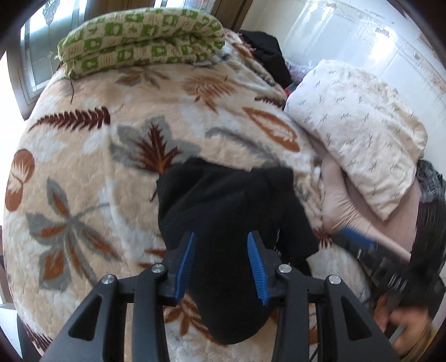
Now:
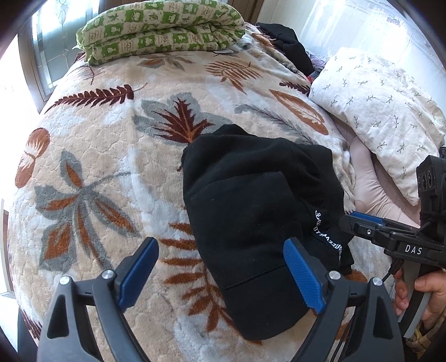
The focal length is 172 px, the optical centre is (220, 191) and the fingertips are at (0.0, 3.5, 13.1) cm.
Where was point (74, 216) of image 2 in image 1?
[65, 243]
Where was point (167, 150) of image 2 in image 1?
[140, 181]
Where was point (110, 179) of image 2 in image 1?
[93, 210]
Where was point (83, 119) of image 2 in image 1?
[64, 145]
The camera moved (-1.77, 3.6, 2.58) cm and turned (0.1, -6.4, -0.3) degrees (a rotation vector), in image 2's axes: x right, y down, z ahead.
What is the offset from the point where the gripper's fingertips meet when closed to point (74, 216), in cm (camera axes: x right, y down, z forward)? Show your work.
Match in image 1: (65, 243)
Lens distortion: too large to triangulate
Depth by eye: about 13.0 cm
Right of the camera: about -15.2 cm
Down from the camera: about 2.6 cm
Offset = (right, down, depth) - fingertips = (-15.2, 2.6, 13.0) - (0.0, 3.5, 13.1) = (-15.2, -0.9, -0.1) cm
Would closing now pinch that exact spot? no
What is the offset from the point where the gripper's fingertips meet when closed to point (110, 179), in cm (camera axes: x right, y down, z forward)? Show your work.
Match in image 1: (93, 210)
Lens distortion: too large to triangulate
Depth by eye: about 15.8 cm
Right of the camera: about -11.8 cm
Down from the camera: about -1.3 cm
Offset = (right, down, depth) - fingertips = (-11.8, -1.3, 15.8) - (0.0, 3.5, 13.1) = (-11.8, -4.8, 2.7) cm
Would closing now pinch that exact spot? no
